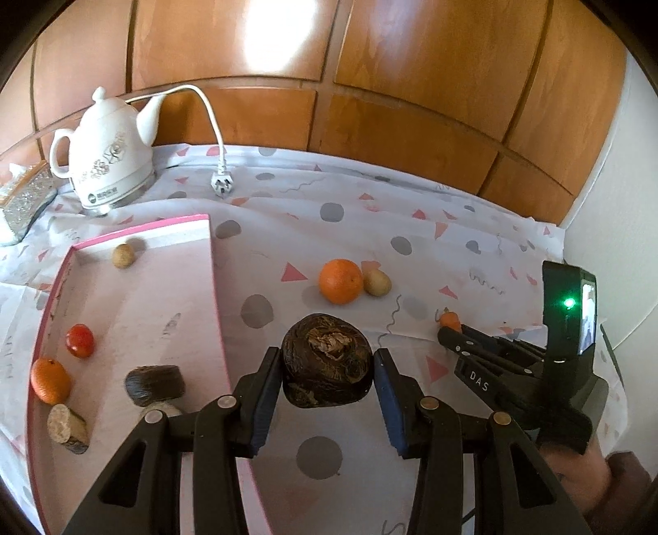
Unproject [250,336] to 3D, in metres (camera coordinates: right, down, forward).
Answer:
(-0.059, 0.038, 0.186)

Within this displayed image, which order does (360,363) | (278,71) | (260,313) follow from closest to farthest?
(360,363)
(260,313)
(278,71)

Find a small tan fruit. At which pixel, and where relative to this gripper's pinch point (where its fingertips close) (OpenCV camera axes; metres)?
[123,255], offset (-0.204, -0.066, 0.062)

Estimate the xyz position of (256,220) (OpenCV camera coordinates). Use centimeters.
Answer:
(-8.0, -7.5, 27.2)

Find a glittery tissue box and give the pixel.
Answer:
(25, 202)

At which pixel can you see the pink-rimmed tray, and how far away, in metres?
[181,281], 0.207 metres

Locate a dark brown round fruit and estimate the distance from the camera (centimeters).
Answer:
(327, 360), 10.1 centimeters

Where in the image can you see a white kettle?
(107,157)

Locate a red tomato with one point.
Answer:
(79,340)

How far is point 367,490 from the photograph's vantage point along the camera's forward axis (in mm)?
127

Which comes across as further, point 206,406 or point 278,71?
point 278,71

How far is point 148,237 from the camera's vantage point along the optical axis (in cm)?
21.9

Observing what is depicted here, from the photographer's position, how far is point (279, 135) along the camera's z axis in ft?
1.265

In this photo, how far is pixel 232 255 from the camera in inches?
9.52

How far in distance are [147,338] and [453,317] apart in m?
0.285

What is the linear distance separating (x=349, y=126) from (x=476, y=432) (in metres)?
0.458

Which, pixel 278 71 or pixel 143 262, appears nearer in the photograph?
pixel 143 262

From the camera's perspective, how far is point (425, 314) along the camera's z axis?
0.250m

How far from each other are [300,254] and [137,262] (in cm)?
18.0

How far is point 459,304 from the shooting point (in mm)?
272

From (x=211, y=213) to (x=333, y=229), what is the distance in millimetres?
147

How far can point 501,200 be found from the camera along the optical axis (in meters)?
0.479

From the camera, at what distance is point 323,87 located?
0.326m
